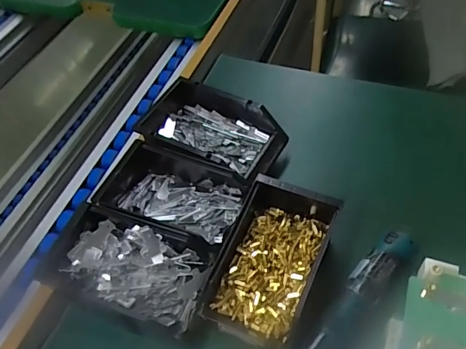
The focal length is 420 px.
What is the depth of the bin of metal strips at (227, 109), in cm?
59.0
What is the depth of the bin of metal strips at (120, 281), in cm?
47.4
